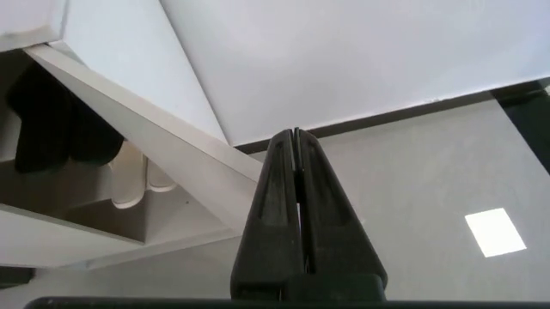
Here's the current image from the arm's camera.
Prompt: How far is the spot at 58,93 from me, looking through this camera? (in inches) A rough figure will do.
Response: 18 in from the camera.

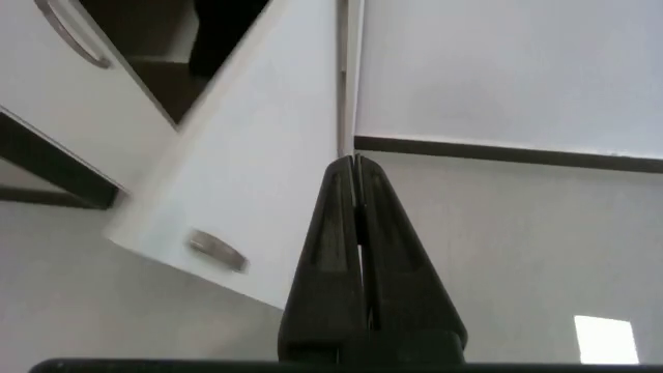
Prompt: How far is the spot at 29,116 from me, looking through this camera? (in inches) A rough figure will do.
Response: 24 in from the camera.

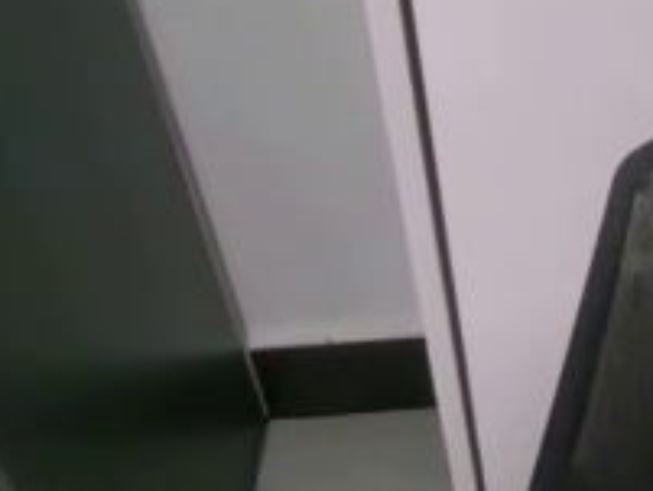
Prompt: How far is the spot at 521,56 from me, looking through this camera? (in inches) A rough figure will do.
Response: 11 in from the camera.

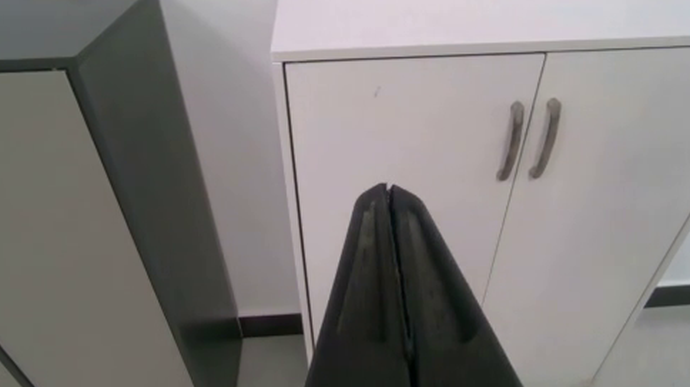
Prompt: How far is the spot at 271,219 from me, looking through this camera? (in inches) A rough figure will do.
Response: 33 in from the camera.

